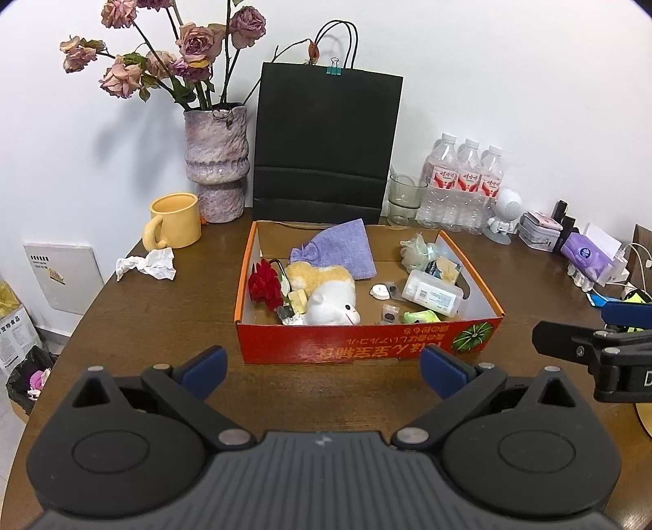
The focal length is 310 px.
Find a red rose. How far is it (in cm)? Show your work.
Pixel: (263, 280)
Edge pixels: (260, 262), (268, 309)
Span in the image = sqrt((268 - 260)^2 + (309 - 262)^2) = 48 px
True span: about 5.9 cm
Distance from the camera = focal length * true span / span in the image = 310 * 5.9 / 48 = 38.1 cm
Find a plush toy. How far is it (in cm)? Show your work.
Pixel: (304, 277)
Edge pixels: (288, 279), (353, 279)
Span in the image = 353 - 288 = 65 px
True span: about 8.6 cm
Distance from the camera = focal length * true span / span in the image = 310 * 8.6 / 65 = 41.0 cm
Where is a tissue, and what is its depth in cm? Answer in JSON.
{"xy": [157, 263], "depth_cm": 46.0}
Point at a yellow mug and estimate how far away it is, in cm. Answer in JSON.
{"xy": [175, 225], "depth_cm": 49.8}
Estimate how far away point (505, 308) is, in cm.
47.2
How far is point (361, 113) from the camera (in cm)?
49.0
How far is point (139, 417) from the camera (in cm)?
5.8
